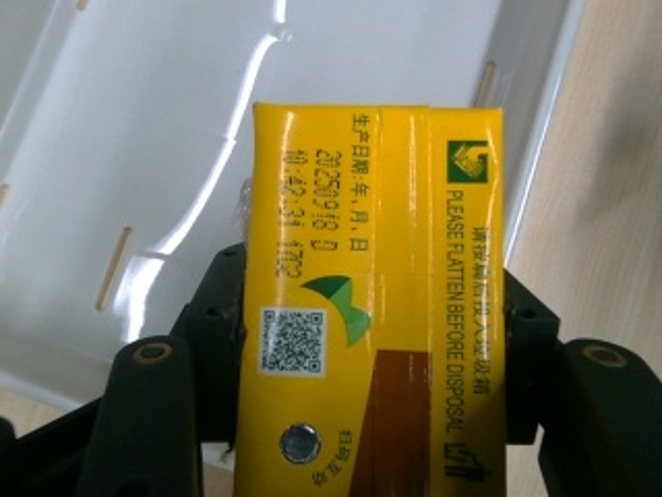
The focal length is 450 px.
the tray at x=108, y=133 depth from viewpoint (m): 0.18
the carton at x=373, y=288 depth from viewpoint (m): 0.07
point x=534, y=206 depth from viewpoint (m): 0.19
